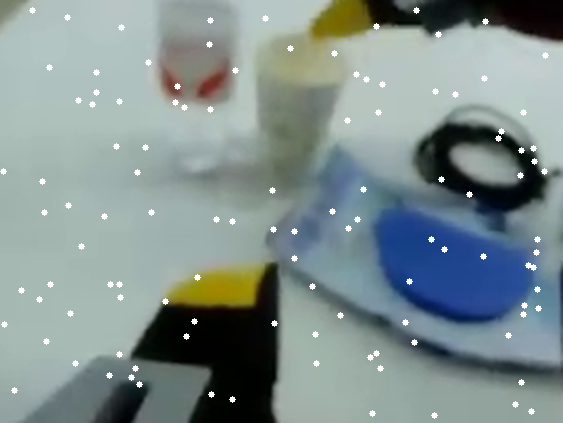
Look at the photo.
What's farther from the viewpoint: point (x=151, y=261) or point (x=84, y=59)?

point (x=84, y=59)

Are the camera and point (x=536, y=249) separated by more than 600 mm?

No

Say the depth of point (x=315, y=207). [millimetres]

280

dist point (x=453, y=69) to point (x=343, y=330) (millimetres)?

351

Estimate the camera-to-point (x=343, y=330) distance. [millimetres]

246

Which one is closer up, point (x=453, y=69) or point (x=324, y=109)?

point (x=324, y=109)

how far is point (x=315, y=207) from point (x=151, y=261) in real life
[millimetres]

109

